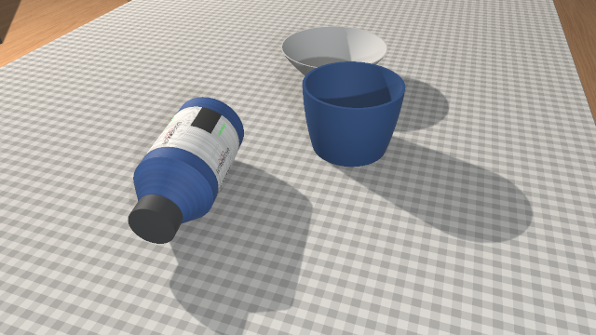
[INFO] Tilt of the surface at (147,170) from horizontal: 42°
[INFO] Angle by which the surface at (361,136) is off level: 83°
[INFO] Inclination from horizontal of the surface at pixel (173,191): 46°
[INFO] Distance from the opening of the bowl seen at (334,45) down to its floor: 4cm
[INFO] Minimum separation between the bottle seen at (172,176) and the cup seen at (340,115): 5cm
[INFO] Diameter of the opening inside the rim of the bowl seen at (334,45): 11cm
